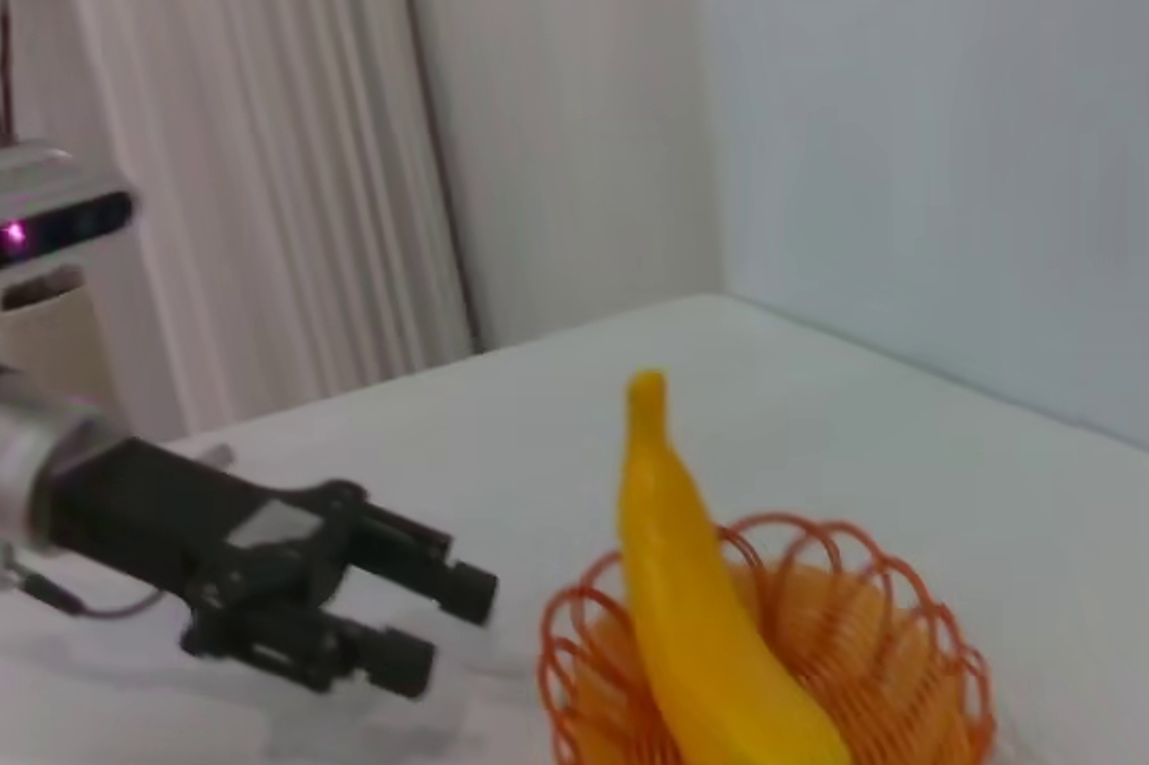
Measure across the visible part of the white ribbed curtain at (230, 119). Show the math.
True size ≈ 35.1 cm
Endpoints: (115, 148), (415, 73)
Size in pixels = sqrt((415 - 115)^2 + (148 - 73)^2) = 309 px
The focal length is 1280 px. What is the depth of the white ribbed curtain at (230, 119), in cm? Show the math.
Depth = focal length * true size / size in pixels = 1280 * 35.1 / 309 = 145.4 cm
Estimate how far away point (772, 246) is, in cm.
82.3
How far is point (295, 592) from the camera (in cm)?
40.8
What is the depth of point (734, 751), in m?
0.334
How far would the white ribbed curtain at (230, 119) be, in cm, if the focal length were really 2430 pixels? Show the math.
Depth = focal length * true size / size in pixels = 2430 * 35.1 / 309 = 276.0 cm
